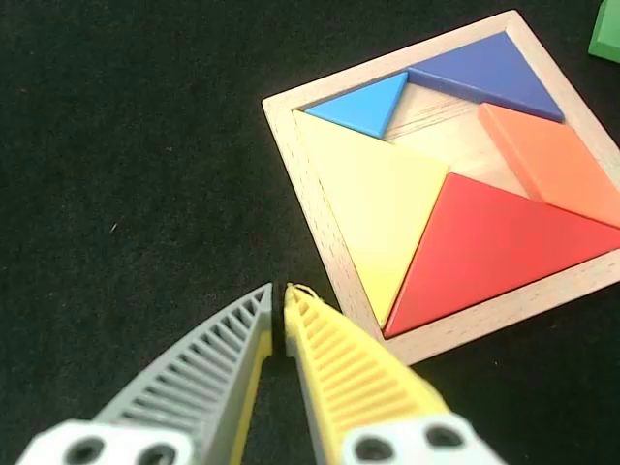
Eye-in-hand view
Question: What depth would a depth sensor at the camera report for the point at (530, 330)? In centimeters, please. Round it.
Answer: 16 cm

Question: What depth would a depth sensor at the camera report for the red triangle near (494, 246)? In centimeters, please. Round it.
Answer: 17 cm

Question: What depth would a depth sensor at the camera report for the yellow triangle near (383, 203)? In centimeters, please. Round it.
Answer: 18 cm

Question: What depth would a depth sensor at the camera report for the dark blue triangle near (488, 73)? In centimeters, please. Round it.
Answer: 19 cm

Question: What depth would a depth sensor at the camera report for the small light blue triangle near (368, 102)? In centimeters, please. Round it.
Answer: 19 cm

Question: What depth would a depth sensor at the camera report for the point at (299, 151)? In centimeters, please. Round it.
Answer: 19 cm

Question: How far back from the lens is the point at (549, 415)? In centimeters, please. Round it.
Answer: 15 cm

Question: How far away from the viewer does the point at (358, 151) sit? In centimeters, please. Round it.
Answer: 18 cm

